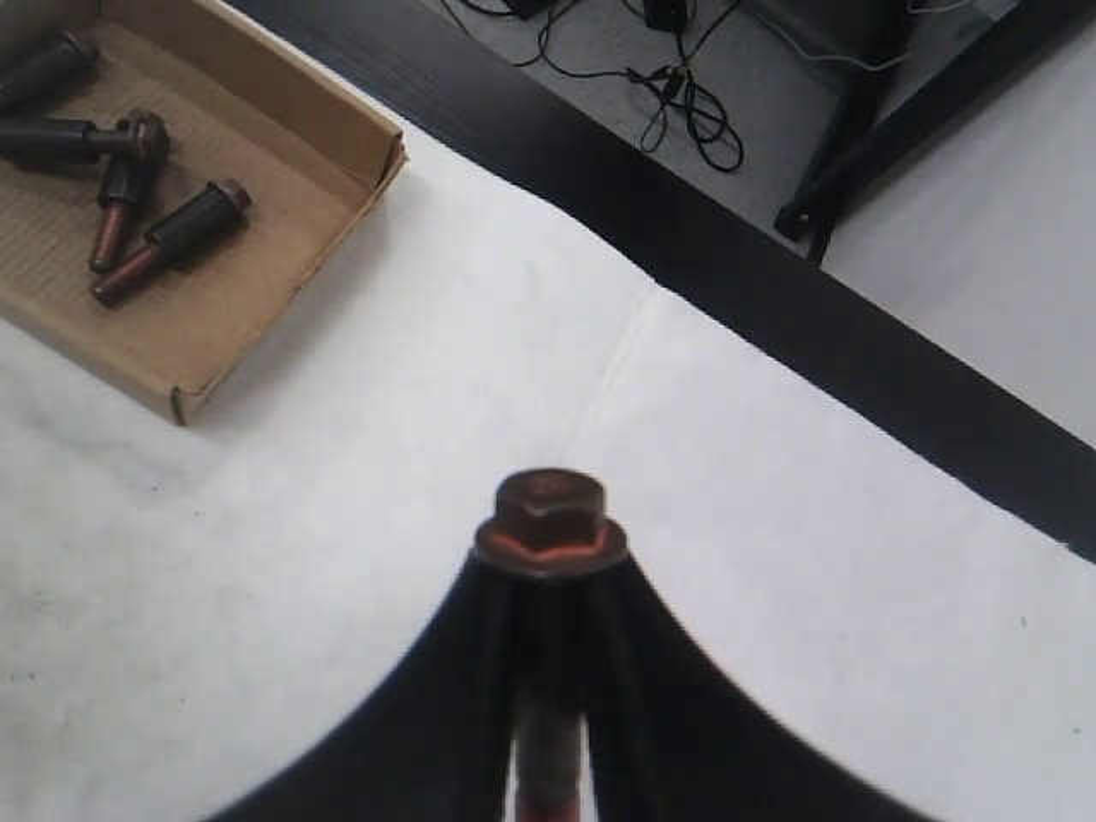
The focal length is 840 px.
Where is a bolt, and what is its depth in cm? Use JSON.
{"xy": [199, 223], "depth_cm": 34.7}
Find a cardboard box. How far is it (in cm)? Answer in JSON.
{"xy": [252, 115], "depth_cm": 38.9}
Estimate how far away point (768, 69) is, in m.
1.666
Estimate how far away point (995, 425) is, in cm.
48.4
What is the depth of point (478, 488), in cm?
36.5
